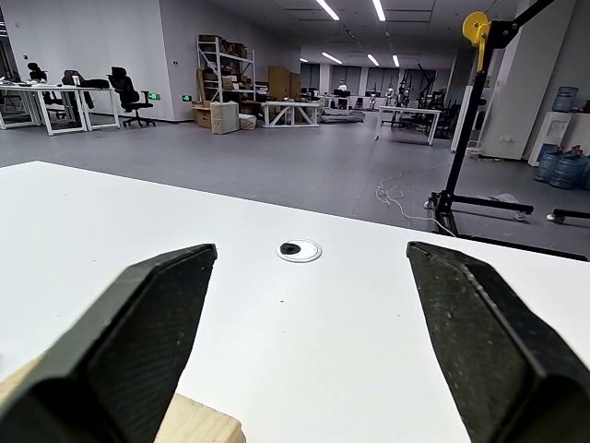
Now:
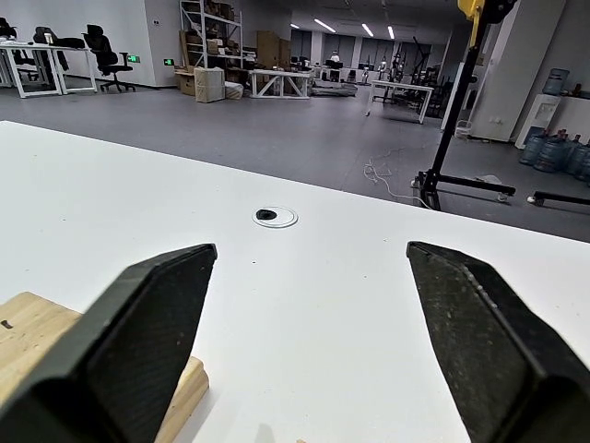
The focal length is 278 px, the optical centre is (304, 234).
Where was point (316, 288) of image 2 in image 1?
[345, 325]
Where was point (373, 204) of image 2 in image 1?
[394, 233]
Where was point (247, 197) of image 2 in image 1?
[268, 231]
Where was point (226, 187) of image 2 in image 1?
[247, 220]
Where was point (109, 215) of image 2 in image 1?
[138, 252]
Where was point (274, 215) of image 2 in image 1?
[298, 249]
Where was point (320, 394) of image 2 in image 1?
out of view
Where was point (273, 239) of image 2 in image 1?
[297, 272]
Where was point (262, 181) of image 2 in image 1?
[281, 212]
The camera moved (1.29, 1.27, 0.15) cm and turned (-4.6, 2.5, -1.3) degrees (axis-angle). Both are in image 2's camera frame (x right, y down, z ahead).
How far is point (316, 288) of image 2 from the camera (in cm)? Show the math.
Same point in image 1: (345, 325)
Lens distortion: small
Without the rotation = (345, 325) rotated by (4.6, -2.5, 1.3) degrees = (330, 301)
Disparity in x = 330 - 316 = 14 px
Pixels from centre = 330 - 304 = 26 px
Depth = (focal length × move right - pixels from centre × move ahead) / disparity = (278 × 1.29 - 26 × 0.15) / 14 = (358.62 - 3.9) / 14 = 354.72 / 14 = 25.3 cm
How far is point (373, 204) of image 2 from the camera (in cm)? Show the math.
Same point in image 1: (394, 233)
Lens distortion: small
Without the rotation = (394, 233) rotated by (4.6, -2.5, 1.3) degrees = (381, 213)
Disparity in y = 213 - 204 = 9 px, too small to triangulate
Depth ≈ 42.9 cm
